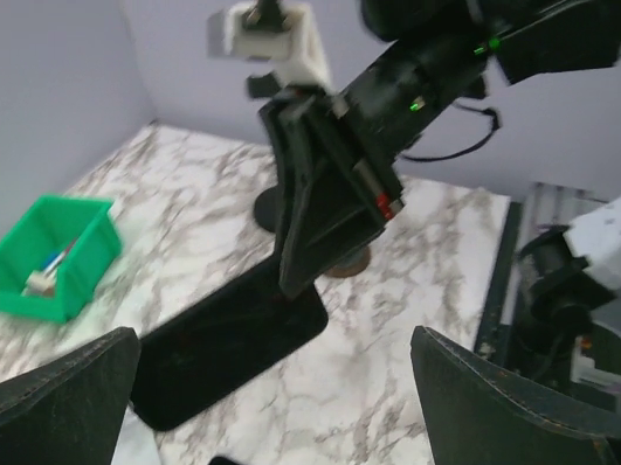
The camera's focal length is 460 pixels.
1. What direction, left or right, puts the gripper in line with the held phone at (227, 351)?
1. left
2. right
1
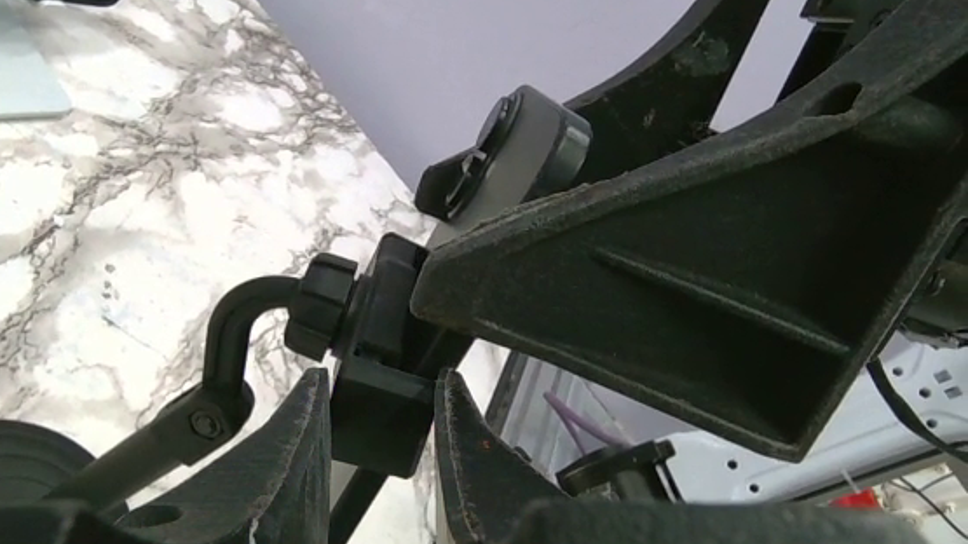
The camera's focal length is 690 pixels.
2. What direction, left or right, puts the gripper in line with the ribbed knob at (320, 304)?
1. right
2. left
2
